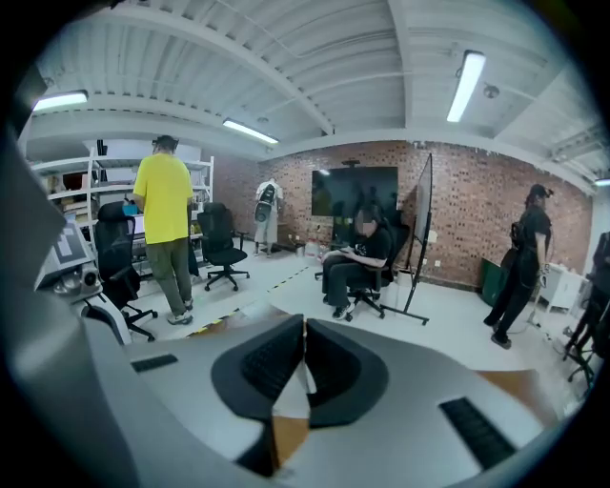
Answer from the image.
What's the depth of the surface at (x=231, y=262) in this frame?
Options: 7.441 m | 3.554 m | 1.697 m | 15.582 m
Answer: 1.697 m
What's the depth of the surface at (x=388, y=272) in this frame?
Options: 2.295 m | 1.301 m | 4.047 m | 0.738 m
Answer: 1.301 m
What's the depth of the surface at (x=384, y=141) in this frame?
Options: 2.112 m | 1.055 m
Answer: 2.112 m
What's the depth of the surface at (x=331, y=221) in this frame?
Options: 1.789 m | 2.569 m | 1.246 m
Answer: 2.569 m
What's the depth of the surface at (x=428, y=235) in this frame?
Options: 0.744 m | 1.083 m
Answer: 1.083 m
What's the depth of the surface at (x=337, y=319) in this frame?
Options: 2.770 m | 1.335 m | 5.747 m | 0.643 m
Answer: 1.335 m
